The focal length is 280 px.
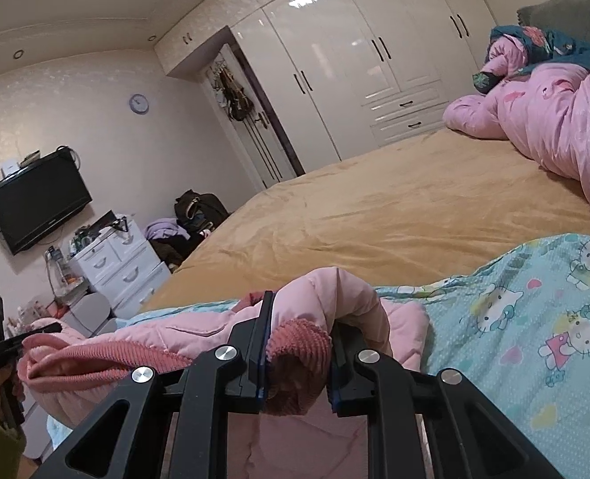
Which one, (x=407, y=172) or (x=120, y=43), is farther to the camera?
(x=120, y=43)

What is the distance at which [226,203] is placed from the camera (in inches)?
122.83

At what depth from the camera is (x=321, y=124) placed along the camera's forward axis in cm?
243.3

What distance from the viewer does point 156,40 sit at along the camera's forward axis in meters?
2.281

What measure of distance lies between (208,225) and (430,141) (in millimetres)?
1806

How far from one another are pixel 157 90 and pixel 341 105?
2.021 meters

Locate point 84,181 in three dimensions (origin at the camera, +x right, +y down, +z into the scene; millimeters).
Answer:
(-1663, -448, 1657)

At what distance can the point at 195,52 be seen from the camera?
2386mm

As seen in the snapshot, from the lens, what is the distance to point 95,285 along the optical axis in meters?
1.355

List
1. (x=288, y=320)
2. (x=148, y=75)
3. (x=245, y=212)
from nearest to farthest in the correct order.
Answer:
1. (x=288, y=320)
2. (x=245, y=212)
3. (x=148, y=75)

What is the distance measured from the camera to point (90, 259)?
1365 millimetres

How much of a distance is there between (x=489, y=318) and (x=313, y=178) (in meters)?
1.360

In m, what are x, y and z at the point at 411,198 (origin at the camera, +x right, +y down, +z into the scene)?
(0.358, -0.124, 0.783)

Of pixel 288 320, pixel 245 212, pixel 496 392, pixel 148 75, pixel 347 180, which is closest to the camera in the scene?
pixel 288 320

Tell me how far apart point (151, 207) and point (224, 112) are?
1727 mm

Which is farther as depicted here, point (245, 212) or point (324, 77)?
point (324, 77)

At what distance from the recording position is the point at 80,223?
5.175 feet

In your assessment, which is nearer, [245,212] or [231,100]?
[245,212]

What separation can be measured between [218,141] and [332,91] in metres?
1.655

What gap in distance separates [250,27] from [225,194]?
1.921 m

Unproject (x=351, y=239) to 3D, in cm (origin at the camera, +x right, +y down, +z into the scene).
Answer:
(15.2, 0.0, 72.5)

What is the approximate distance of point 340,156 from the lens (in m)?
2.543

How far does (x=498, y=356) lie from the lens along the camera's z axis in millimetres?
257
